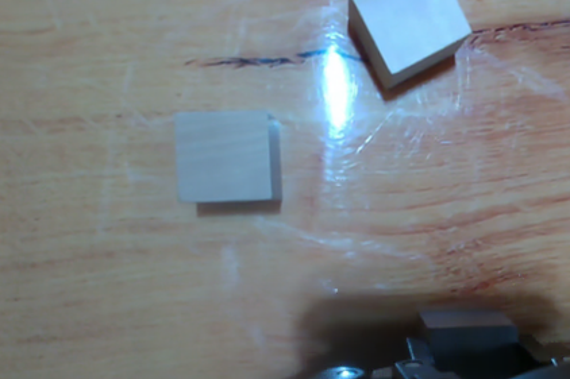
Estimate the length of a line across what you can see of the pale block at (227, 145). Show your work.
Actual size ≈ 2.8 cm
Edges: (226, 112), (229, 201)
Size in pixels = √((229 - 226)² + (201 - 112)²) = 89 px
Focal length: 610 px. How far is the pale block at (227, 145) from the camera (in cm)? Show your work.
Depth = focal length × actual size / size in pixels = 610 × 2.8 / 89 = 19.2 cm
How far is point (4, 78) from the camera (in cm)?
22.1
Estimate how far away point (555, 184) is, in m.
0.229
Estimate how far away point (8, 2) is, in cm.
22.0
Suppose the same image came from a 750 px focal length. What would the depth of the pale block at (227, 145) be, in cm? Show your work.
Depth = focal length × actual size / size in pixels = 750 × 2.8 / 89 = 23.6 cm
